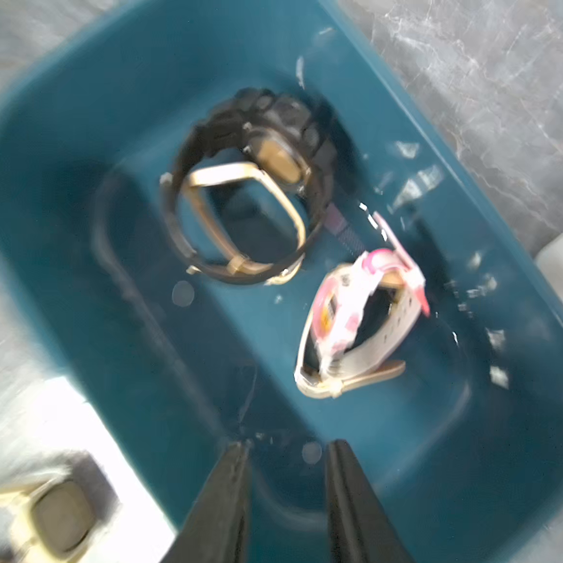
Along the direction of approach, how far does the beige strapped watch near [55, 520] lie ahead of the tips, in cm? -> 3.0
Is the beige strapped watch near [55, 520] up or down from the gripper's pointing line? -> down
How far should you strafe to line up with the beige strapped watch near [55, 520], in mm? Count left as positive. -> +111
